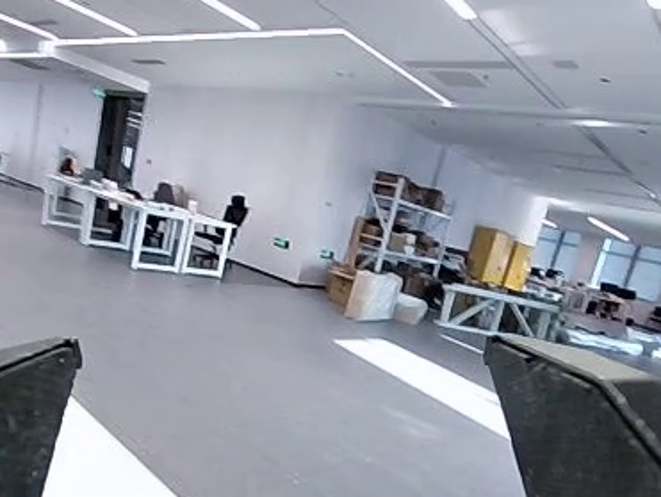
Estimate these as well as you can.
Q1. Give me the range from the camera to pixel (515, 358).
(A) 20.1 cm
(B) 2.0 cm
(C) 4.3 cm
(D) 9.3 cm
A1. (D)

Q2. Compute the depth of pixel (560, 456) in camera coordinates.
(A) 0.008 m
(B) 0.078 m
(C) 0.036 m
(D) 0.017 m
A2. (B)

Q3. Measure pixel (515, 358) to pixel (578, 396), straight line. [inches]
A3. 0.7 in.

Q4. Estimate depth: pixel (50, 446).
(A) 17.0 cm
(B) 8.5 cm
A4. (B)

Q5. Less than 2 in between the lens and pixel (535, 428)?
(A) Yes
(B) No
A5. (B)

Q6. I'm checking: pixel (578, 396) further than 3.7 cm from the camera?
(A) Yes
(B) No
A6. (A)

